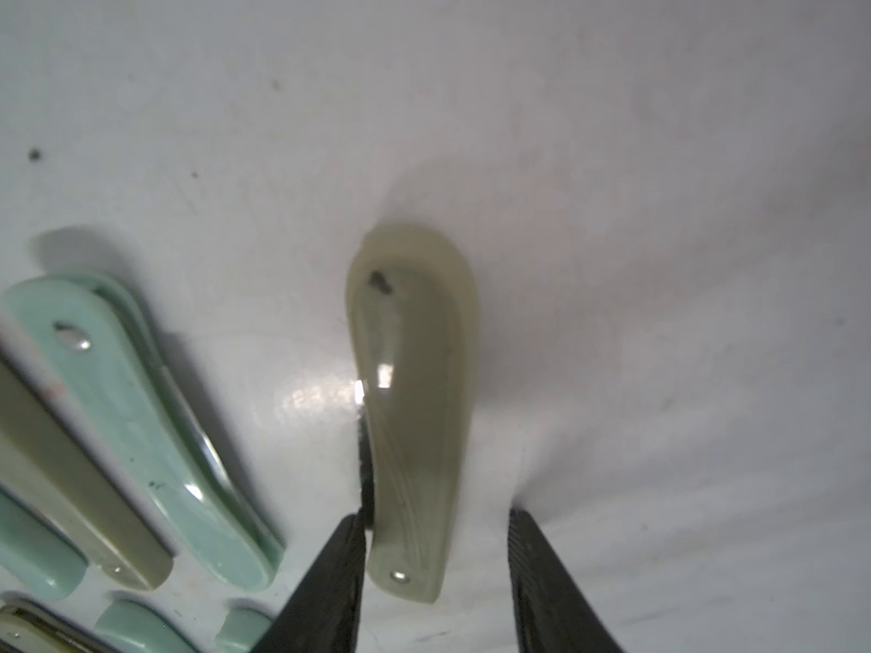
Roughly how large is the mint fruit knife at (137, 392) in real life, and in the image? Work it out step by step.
True size ≈ 9.2 cm
Opposite edges: (52, 275), (272, 580)
Apparent size = √((272 − 52)² + (580 − 275)²) = 376 px
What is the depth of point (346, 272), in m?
0.067
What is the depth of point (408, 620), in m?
0.127
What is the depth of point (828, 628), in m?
0.100
